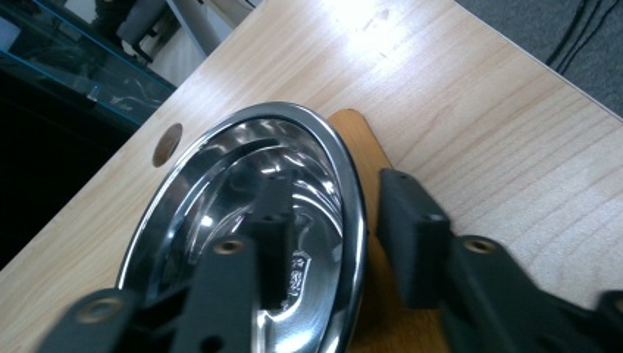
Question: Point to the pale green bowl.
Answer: not visible

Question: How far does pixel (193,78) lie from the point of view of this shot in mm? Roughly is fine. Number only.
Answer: 345

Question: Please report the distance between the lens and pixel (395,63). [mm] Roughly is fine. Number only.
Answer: 171

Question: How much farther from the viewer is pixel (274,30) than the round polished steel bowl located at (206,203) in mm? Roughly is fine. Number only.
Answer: 83

